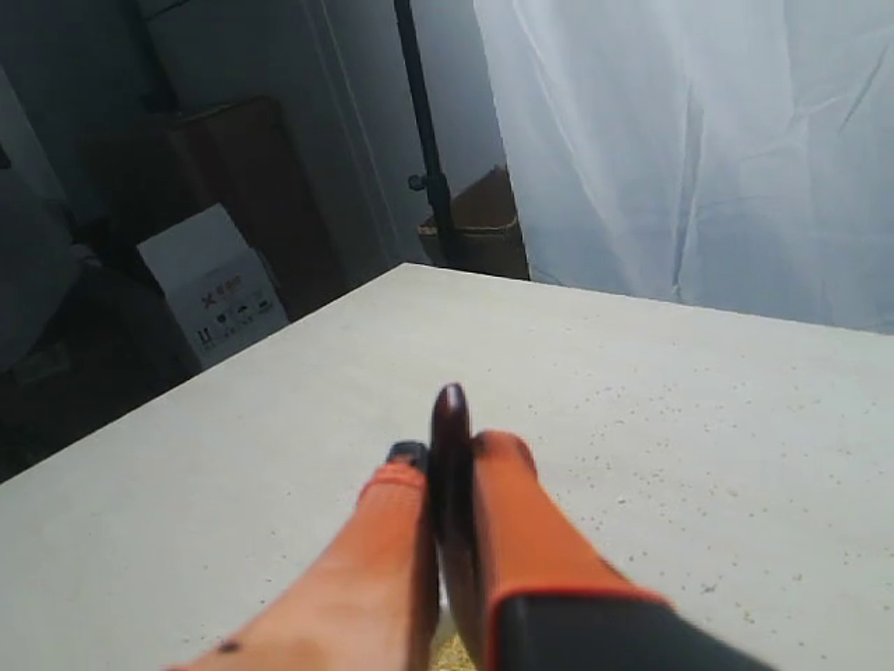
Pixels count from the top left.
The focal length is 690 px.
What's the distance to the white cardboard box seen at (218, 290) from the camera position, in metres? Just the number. 1.333
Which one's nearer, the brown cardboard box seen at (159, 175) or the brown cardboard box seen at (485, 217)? brown cardboard box seen at (485, 217)
